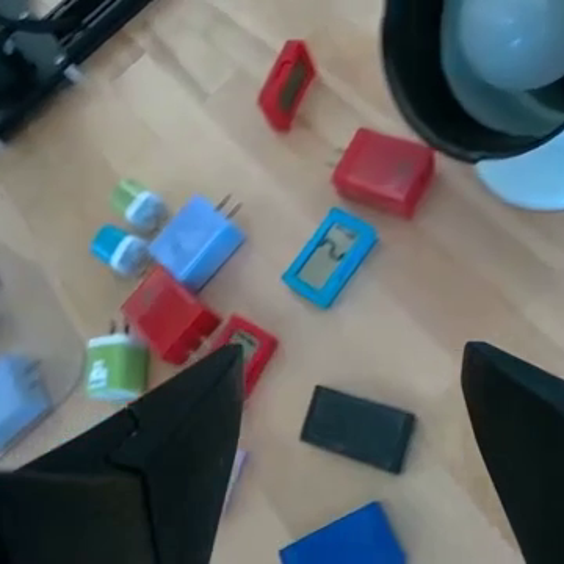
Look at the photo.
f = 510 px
If this photo were rotated 90 degrees counterclockwise, would the red block at x=384, y=169 end up above or below the blue block at x=2, y=404?
Answer:
Above.
After a horizontal flip of this photo, the blue block at x=2, y=404 would be on which side of the gripper: right or left?
Answer:
Right.
Turned upside down by a half turn, would the image show the red block at x=384, y=169 in its left half?
Answer:
Yes.
